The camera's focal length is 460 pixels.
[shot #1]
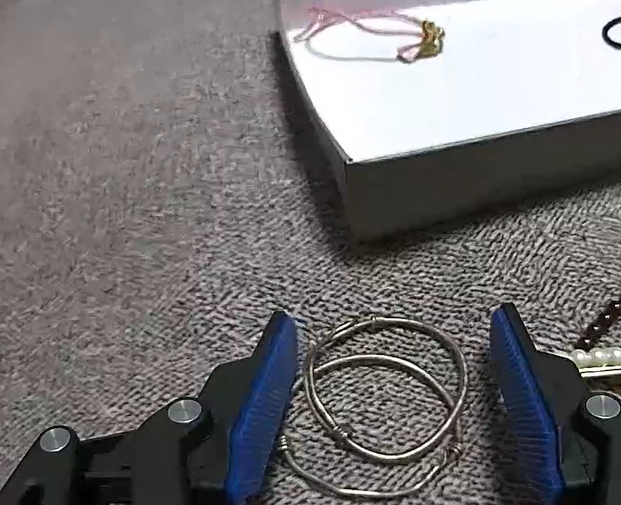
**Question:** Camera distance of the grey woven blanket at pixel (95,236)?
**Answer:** 17.6 cm from the camera.

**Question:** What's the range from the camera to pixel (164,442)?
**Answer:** I'd say 7.4 cm.

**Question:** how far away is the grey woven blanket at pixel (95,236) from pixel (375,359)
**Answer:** About 12.1 cm.

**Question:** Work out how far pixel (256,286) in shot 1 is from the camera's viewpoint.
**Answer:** It's about 15.2 cm away.

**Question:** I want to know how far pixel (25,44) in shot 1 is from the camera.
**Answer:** Depth: 33.0 cm.

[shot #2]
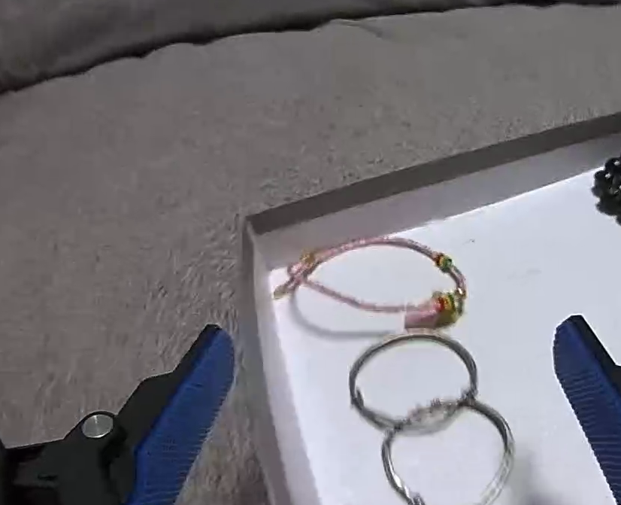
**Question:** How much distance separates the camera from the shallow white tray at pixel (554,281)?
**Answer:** Somewhere near 19.2 cm.

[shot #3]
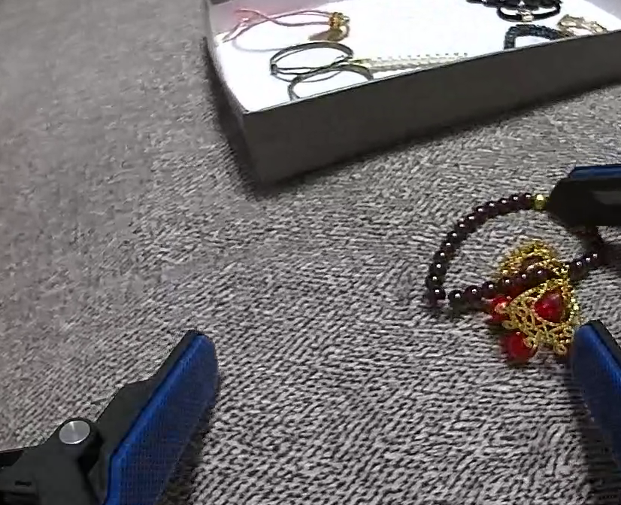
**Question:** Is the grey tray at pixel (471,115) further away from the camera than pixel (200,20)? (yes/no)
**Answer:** no

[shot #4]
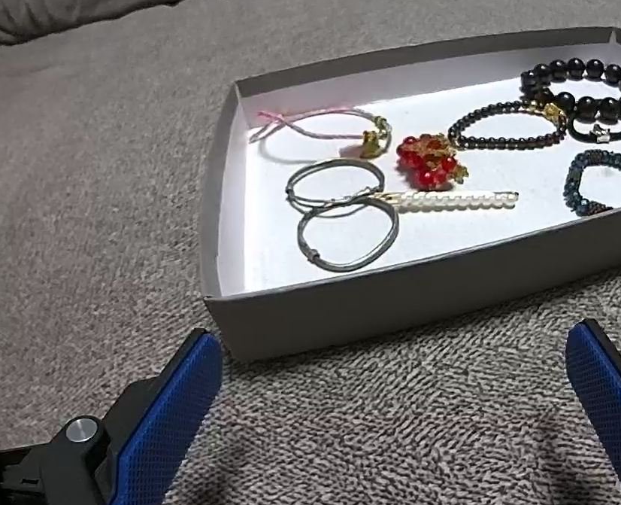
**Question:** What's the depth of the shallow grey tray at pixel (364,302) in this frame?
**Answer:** Around 14.8 cm.

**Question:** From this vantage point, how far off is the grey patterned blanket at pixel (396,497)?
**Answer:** Close to 12.0 cm.

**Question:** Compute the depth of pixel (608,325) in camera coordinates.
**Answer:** 14.2 cm from the camera.

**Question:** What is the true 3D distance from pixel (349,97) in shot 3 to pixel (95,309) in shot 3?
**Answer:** Just about 12.6 cm.

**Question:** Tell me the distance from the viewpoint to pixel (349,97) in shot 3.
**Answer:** The depth is 17.1 cm.

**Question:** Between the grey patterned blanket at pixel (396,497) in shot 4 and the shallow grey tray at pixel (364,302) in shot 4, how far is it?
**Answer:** roughly 6.3 cm

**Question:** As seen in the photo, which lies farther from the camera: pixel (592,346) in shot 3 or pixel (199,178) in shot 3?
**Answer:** Pixel (199,178) in shot 3 lies farther out.

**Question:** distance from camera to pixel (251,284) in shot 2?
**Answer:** Maybe 20.1 cm.

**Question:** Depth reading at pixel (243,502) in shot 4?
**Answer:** Estimated at 12.7 cm.

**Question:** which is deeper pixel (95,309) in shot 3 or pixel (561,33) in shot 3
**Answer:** Pixel (561,33) in shot 3 is more distant.

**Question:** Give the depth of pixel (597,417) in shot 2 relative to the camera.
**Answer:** About 7.9 cm from the camera.

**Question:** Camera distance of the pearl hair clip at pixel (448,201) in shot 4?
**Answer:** The depth is 20.6 cm.

